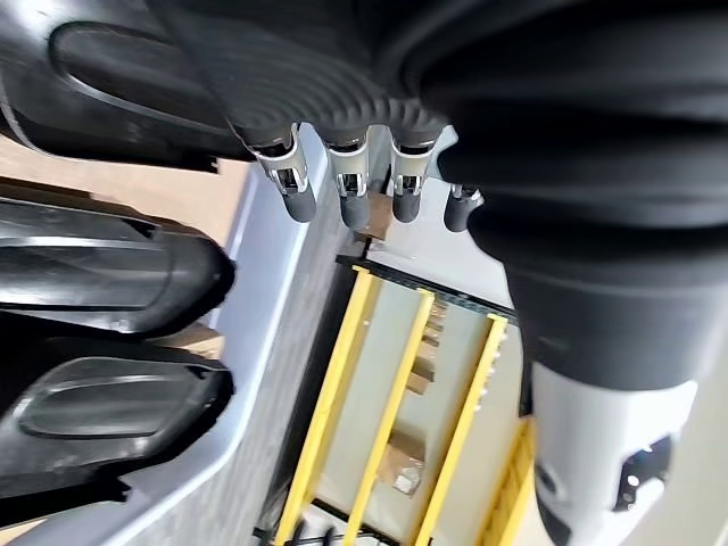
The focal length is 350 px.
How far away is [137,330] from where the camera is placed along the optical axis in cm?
34.0

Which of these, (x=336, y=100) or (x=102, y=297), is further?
(x=102, y=297)

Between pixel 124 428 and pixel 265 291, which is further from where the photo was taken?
pixel 265 291

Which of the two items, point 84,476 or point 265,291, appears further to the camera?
point 265,291

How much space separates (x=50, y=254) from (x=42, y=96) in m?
0.105

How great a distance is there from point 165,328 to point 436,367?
3.899 ft

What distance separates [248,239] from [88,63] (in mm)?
233

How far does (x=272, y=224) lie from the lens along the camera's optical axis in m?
0.444

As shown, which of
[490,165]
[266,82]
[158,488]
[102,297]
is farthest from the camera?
[158,488]

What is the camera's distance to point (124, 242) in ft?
0.962

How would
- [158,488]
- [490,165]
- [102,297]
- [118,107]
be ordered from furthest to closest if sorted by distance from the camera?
[158,488], [102,297], [118,107], [490,165]

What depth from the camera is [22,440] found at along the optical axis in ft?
0.794

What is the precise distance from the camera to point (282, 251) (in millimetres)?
448

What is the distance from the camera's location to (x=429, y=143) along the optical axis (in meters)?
0.130

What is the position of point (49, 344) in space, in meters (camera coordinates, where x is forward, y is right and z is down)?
(0.226, -0.205, 0.032)

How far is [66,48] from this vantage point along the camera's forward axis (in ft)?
0.703

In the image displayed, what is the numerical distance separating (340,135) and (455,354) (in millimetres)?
1372

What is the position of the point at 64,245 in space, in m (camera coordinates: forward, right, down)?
(0.257, -0.221, -0.035)

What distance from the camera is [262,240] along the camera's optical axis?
445 millimetres

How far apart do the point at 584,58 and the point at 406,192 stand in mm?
125

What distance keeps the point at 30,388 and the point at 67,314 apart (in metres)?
0.091

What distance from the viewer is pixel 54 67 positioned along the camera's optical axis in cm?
21.2

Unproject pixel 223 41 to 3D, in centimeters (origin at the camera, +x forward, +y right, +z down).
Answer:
(6.8, -2.8, -4.8)
